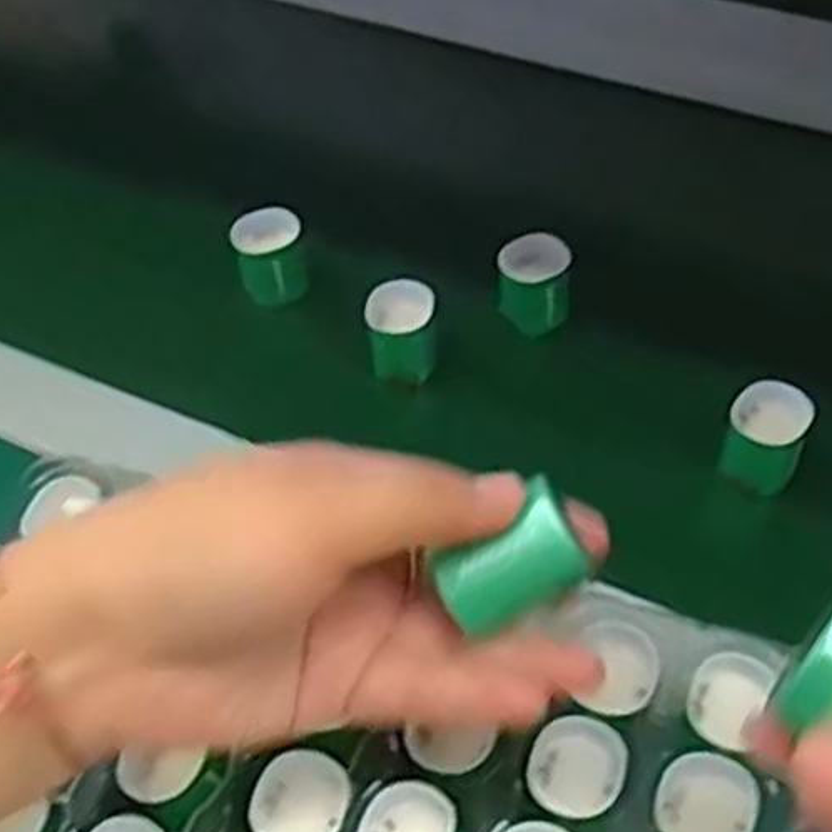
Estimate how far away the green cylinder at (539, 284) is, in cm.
50.9
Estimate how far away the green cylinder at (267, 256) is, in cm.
52.6
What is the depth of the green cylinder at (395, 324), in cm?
49.6
